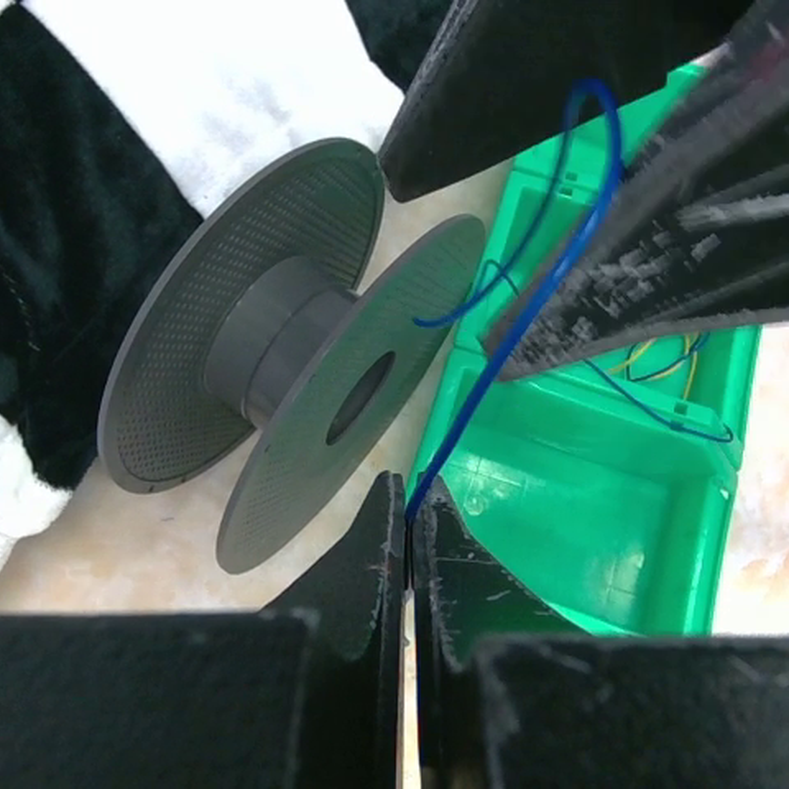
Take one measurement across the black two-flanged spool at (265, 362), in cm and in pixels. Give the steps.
Real span ≈ 18.7 cm
Opposite edges: (173, 485), (382, 207)
Span in pixels = √((382 - 173)² + (485 - 207)²) = 348 px
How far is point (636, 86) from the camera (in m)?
0.142
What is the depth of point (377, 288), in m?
0.253
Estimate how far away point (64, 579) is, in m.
0.402
